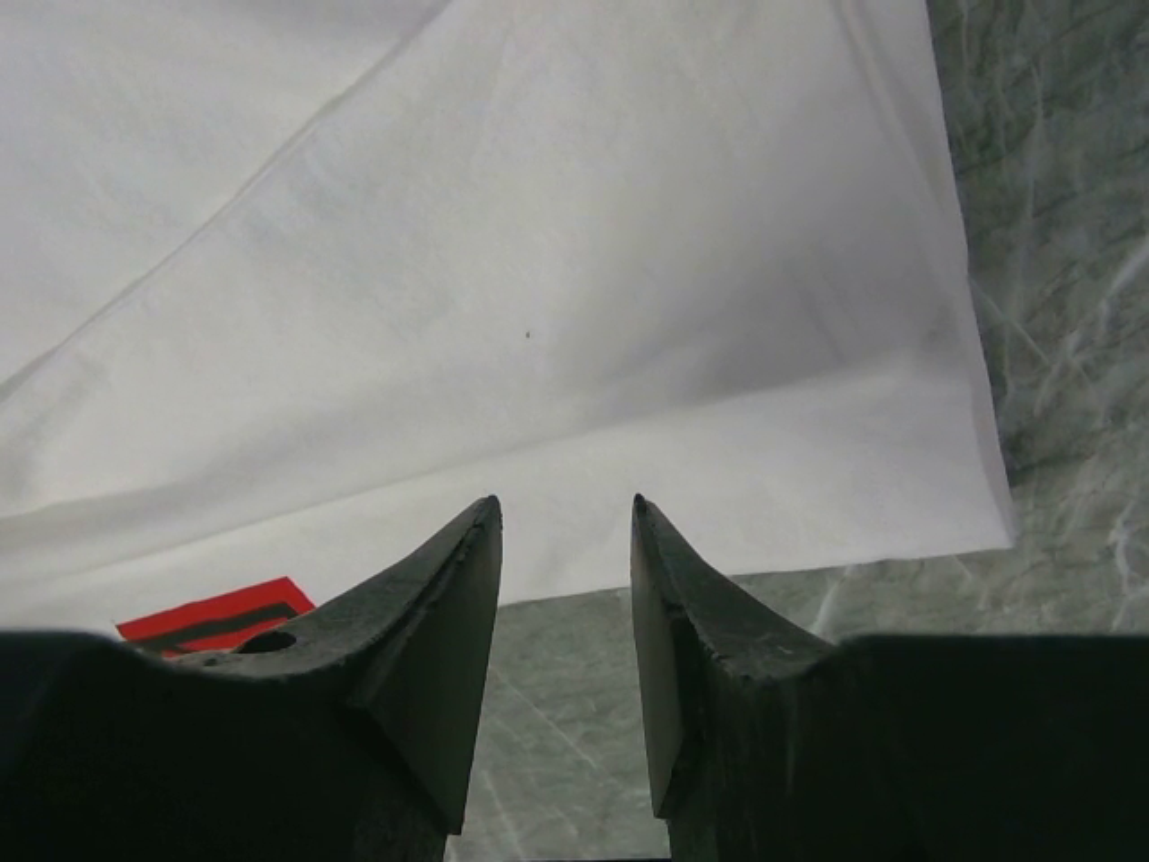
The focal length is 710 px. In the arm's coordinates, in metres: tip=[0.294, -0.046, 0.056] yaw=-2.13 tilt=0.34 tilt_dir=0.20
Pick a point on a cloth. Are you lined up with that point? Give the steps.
Cloth: pixel (365, 268)
Where the gripper would land: (611, 397)
Error right in the image ≈ -0.064 m
Error up in the image ≈ 0.031 m
Image right, in the arm's axes = (cos(yaw), sin(yaw)) = (cos(-2.13), sin(-2.13)) = (-0.531, -0.848)
Image up, in the arm's axes = (-sin(yaw), cos(yaw)) = (0.848, -0.531)
Move = error right × image right + error up × image up = -0.064 × (-0.531, -0.848) + 0.031 × (0.848, -0.531) = (0.060, 0.038) m
Goal = tip + move = (0.294, -0.046) + (0.060, 0.038) = (0.354, -0.008) m
Length of the move = √(0.060² + 0.038²) = 0.071 m
Lined up (within 0.02 m)? 0.071 ≥ 0.02, so no
